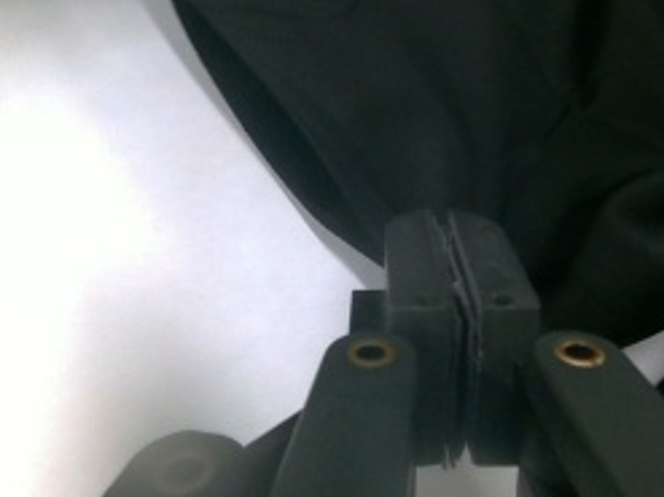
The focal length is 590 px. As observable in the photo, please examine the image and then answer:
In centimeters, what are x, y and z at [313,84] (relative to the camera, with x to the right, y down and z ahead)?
(-0.4, -4.0, 14.0)

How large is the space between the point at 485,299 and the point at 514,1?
0.320 ft

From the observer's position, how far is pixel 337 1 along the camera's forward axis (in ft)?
0.511

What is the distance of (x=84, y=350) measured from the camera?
0.144 m

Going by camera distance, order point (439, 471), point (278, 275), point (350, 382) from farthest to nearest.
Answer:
1. point (278, 275)
2. point (439, 471)
3. point (350, 382)

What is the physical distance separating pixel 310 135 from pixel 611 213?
66 millimetres

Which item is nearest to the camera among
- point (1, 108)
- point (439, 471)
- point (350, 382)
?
point (350, 382)

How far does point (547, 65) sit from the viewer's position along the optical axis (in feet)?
0.421

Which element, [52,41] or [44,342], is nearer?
[44,342]

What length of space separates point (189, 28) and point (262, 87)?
0.159ft

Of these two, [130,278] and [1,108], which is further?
[1,108]

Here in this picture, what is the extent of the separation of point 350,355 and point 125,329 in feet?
0.302

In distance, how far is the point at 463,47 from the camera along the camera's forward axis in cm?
13.4

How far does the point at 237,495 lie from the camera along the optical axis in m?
0.057

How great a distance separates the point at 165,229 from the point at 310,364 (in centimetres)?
5.4

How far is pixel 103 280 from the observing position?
0.498ft

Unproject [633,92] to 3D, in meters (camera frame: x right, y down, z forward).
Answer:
(0.064, -0.033, 0.117)

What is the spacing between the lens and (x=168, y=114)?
17.3 cm

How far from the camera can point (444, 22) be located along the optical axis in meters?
0.139

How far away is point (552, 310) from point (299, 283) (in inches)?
2.46

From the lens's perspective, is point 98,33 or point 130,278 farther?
point 98,33

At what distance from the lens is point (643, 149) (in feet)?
0.357

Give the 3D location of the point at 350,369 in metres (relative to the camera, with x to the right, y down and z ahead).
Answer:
(0.002, 0.013, 0.065)
